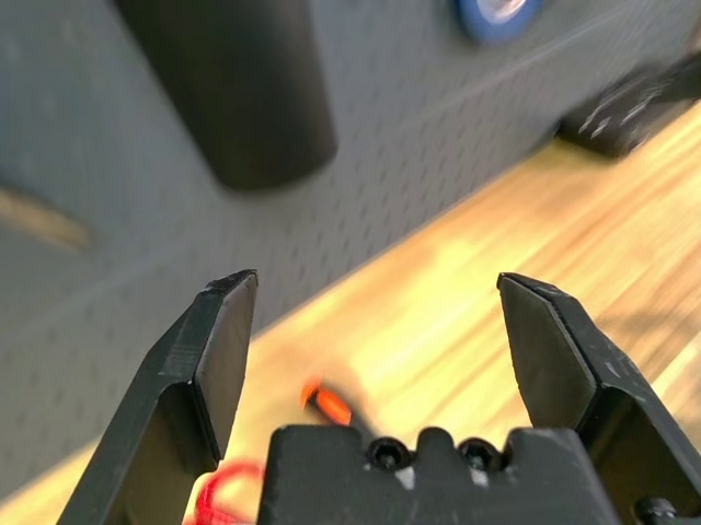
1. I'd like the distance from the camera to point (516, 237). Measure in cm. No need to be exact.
42 centimeters
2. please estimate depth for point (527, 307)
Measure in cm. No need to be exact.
11 centimeters
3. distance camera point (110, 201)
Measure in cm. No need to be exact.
24 centimeters
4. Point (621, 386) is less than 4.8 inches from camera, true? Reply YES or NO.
YES
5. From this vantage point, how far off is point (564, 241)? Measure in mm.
405 millimeters
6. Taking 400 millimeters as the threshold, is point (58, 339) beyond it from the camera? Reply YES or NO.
NO
